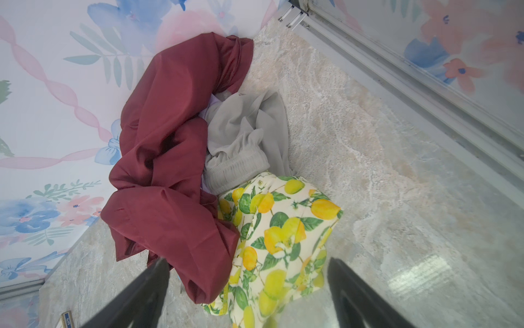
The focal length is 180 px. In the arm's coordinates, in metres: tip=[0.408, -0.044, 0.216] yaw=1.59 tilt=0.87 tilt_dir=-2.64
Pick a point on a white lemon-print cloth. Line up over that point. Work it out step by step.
White lemon-print cloth: at (283, 227)
Where the gripper would land: (288, 248)
Offset right in the image ≈ -0.005 m
Offset up in the image ≈ 0.016 m
Image right, in the arm's axes = (cos(yaw), sin(yaw)) = (cos(1.59), sin(1.59)) = (-0.019, 1.000)
Image up, in the arm's axes = (-sin(yaw), cos(yaw)) = (-1.000, -0.019)
Move = offset right × image right + offset up × image up = -0.005 × (-0.019, 1.000) + 0.016 × (-1.000, -0.019) = (-0.016, -0.005) m
Goal = tip + move = (0.408, -0.044) + (-0.016, -0.005) = (0.392, -0.049) m
Length of the move = √((-0.016)² + (-0.005)²) = 0.017 m
Lined up before moving (within 0.02 m)? 0.017 < 0.02, so yes
